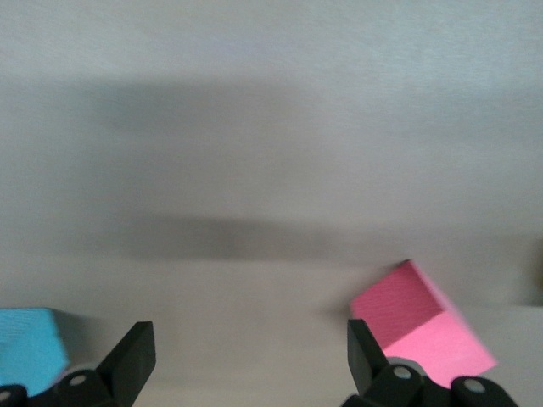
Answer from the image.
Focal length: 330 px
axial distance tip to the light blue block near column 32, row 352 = 89mm
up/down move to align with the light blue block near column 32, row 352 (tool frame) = 68mm down
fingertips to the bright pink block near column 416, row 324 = 101mm right, then 20mm down, then 38mm forward
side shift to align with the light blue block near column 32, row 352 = 180mm left
